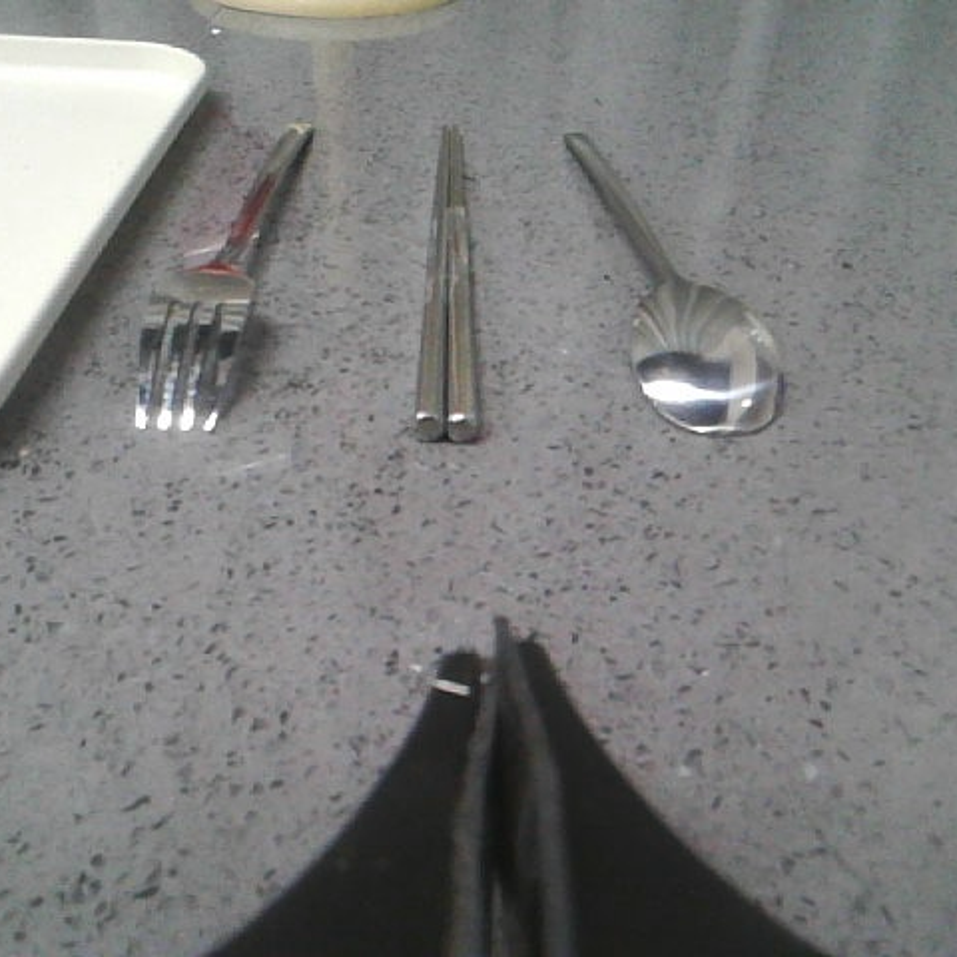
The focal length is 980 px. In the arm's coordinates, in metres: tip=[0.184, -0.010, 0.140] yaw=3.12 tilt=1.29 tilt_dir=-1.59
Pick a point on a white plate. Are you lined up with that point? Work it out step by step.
White plate: at (0, 150)
Spot straight below the gripper: (506, 883)
Gap right in the picture ≈ -0.161 m
Gap up in the picture ≈ 0.246 m
Picture right, in the arm's axes = (cos(yaw), sin(yaw)) = (cos(3.12), sin(3.12)) = (-1.000, 0.022)
Picture up, in the arm's axes = (-sin(yaw), cos(yaw)) = (-0.022, -1.000)
Move = gap right * picture right + gap up * picture up = -0.161 * (-1.000, 0.022) + 0.246 * (-0.022, -1.000) = (0.156, -0.250) m
New position = tip + move = (0.184, -0.010) + (0.156, -0.250) = (0.340, -0.260) m
Length of the move = sqrt(0.156^2 + (-0.250)^2) = 0.295 m
Lined up (within 0.02 m)? 0.295 >= 0.02, so no
